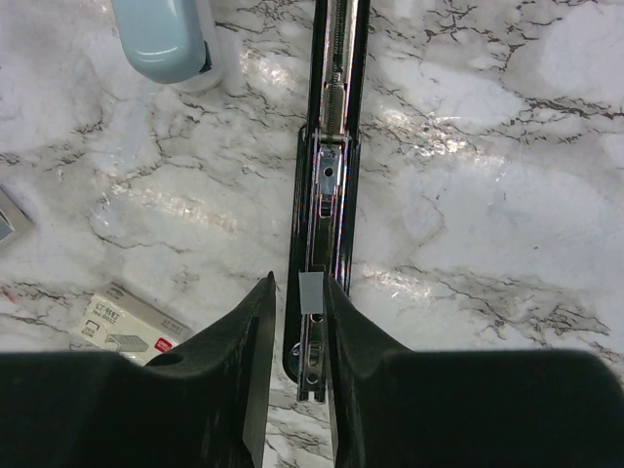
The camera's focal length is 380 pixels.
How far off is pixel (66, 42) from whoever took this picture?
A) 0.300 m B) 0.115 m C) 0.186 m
C)

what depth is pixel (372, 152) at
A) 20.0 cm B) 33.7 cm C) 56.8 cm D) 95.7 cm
A)

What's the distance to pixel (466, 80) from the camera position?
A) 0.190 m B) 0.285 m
A)

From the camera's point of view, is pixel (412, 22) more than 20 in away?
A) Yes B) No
B)

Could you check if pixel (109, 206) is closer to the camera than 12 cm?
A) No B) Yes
A)

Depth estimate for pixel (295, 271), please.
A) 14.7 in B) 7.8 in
B)

